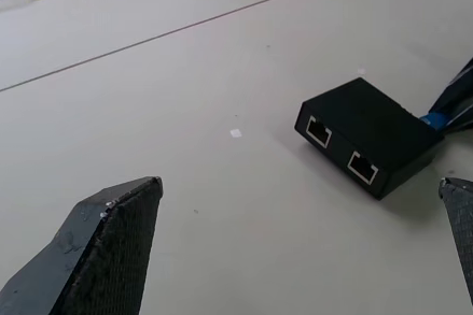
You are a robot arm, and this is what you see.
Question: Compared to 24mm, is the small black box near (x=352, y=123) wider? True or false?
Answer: true

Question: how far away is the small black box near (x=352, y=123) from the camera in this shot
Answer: I'd estimate 200mm.

